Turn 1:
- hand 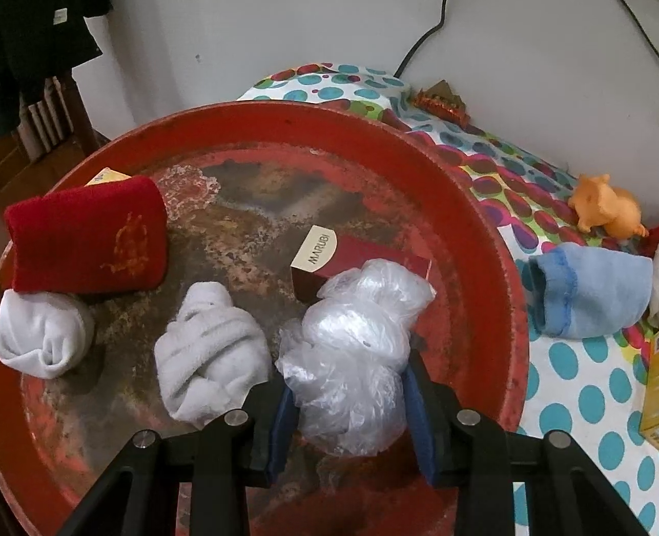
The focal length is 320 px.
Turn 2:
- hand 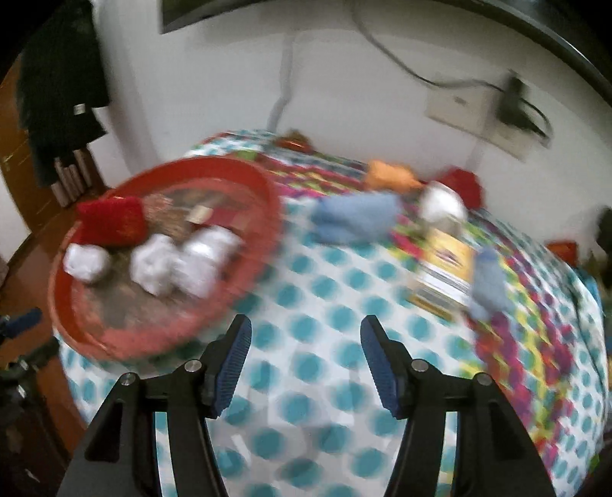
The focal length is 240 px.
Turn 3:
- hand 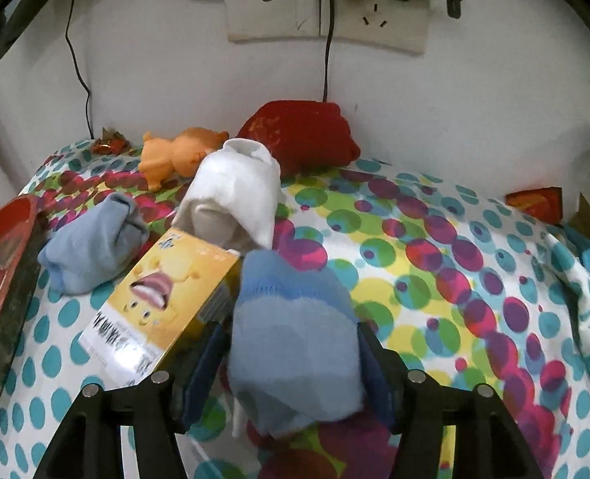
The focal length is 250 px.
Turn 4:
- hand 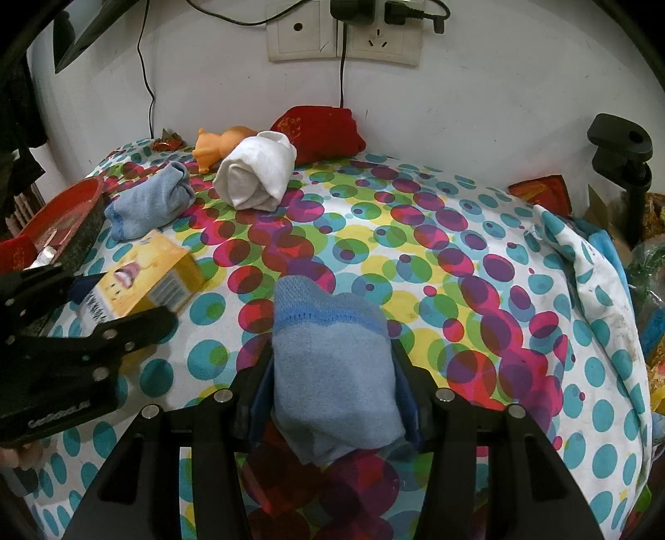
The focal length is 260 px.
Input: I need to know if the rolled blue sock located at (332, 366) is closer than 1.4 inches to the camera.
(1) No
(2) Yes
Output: (1)
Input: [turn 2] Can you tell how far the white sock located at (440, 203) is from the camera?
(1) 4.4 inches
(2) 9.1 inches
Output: (2)
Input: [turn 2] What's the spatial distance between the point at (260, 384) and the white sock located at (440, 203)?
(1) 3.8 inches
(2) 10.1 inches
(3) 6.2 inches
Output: (2)
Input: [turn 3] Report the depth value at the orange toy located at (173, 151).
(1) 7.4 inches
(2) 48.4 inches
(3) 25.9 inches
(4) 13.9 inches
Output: (1)
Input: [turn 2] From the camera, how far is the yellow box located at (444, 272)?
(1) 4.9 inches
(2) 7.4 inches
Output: (2)
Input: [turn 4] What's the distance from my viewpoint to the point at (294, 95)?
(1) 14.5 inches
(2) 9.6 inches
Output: (2)
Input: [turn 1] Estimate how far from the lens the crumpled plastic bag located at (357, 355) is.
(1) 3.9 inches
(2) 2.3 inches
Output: (1)
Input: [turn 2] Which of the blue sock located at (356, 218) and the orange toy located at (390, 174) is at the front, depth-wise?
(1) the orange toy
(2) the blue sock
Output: (2)
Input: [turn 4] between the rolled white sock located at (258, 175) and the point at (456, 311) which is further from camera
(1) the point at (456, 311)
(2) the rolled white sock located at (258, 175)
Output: (2)
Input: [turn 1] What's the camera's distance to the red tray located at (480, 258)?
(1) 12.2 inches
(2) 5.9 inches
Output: (2)
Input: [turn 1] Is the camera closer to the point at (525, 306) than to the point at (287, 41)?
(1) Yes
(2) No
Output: (1)
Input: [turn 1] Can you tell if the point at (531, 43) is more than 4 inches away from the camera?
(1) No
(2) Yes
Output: (2)
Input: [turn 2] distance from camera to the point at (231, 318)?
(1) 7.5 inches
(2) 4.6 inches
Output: (1)
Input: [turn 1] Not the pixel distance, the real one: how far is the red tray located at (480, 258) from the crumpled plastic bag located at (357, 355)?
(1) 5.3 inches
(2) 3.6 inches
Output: (2)
